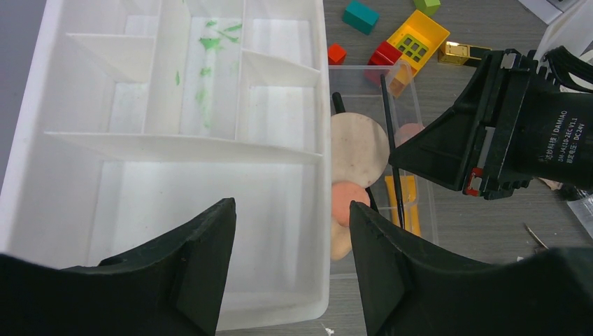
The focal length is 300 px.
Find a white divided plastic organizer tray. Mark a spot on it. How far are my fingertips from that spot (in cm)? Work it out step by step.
Where the fingertips would meet: at (291, 206), depth ≈ 14.9 cm
White divided plastic organizer tray: at (173, 120), depth ≈ 21.4 cm
Forward = object depth - fingertip depth = 21.4 - 14.9 = 6.5 cm
Right of the fingertips ≈ -8.5 cm
Down from the fingertips ≈ -5.3 cm
Total distance = √(forward² + right² + down²) = √(6.5² + (-8.5)² + (-5.3)²) = 11.9 cm
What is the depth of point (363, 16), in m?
0.47
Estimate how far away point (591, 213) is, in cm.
40.3
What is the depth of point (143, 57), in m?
0.21
